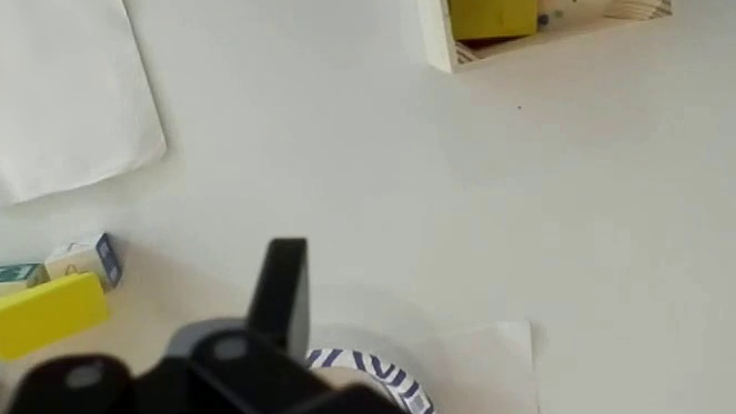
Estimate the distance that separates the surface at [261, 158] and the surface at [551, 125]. 0.187 meters.
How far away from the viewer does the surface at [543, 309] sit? 0.560 meters.
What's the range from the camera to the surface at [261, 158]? 0.496 meters.
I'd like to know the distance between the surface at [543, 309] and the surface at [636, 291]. 0.069 meters.
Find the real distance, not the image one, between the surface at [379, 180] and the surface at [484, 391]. 0.172 meters.
